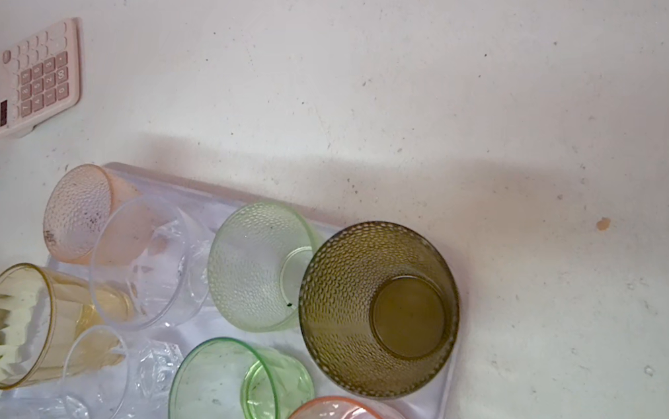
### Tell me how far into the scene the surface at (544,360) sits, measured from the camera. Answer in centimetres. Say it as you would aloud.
Twenty-eight centimetres.

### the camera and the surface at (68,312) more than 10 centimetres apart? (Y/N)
Y.

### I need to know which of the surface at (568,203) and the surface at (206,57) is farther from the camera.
The surface at (206,57).

